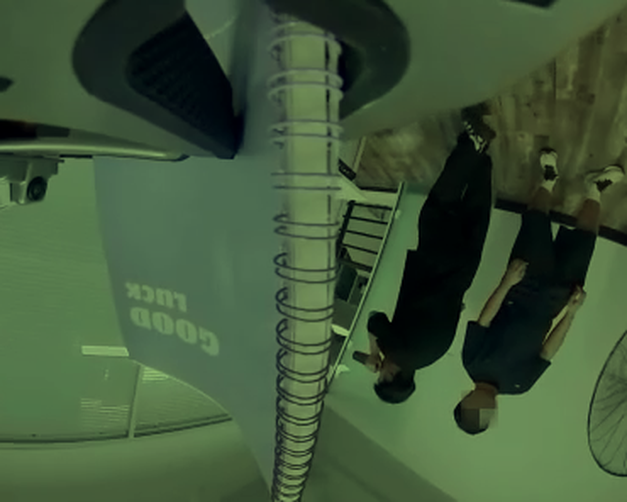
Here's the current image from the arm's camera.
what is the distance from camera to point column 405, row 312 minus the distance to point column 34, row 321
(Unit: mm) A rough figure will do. 750 mm
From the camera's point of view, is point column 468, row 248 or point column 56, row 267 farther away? point column 468, row 248
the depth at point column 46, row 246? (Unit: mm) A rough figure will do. 620 mm
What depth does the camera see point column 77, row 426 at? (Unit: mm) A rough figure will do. 732 mm
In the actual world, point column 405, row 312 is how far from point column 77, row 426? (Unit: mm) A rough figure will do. 1826 mm
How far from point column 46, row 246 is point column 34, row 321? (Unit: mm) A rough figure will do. 315 mm
